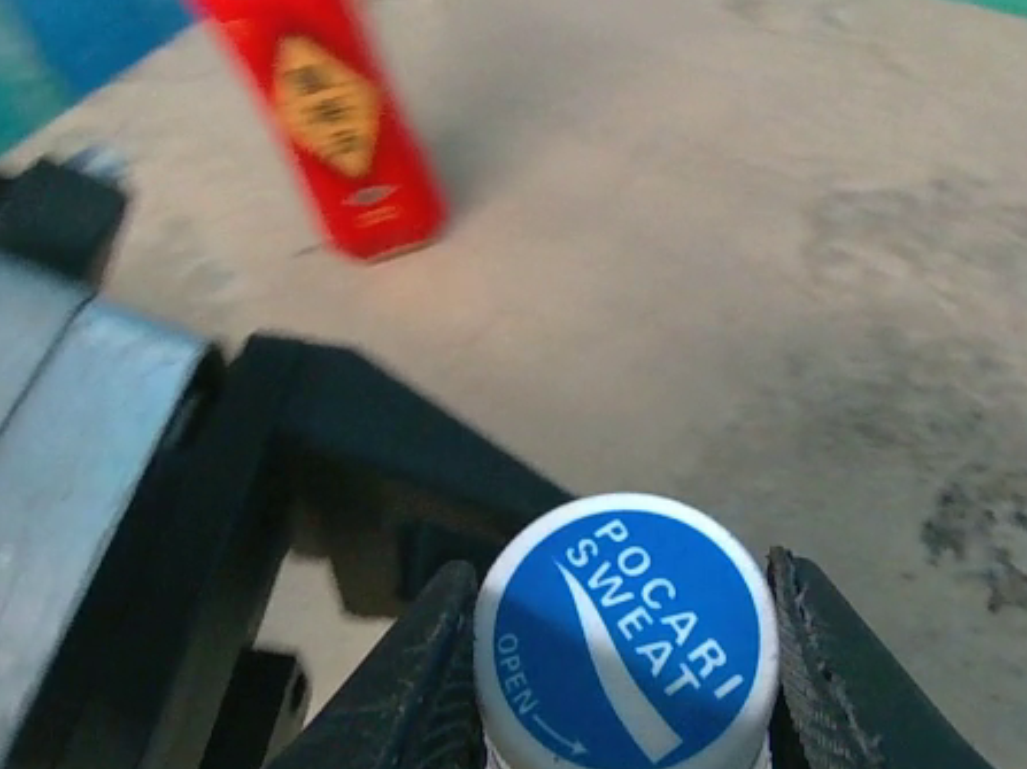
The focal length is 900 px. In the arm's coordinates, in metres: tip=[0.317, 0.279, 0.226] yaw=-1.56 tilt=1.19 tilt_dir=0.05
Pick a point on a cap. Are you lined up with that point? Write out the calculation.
Cap: pixel (623, 630)
Going straight down, the gripper lands at: (630, 608)
Gap right in the picture ~ 0.001 m
Gap up in the picture ~ -0.007 m
Picture right, in the arm's axes = (cos(yaw), sin(yaw)) = (cos(-1.56), sin(-1.56)) = (0.011, -1.000)
Picture up, in the arm's axes = (-sin(yaw), cos(yaw)) = (1.000, 0.011)
Move = gap right * picture right + gap up * picture up = 0.001 * (0.011, -1.000) + (-0.007) * (1.000, 0.011) = (-0.007, -0.001) m
Target = tip + move = (0.317, 0.279) + (-0.007, -0.001) = (0.310, 0.278) m
Length of the move = sqrt((-0.007)**2 + (-0.001)**2) = 0.007 m
Lined up (within 0.02 m)? 0.007 < 0.02, so yes
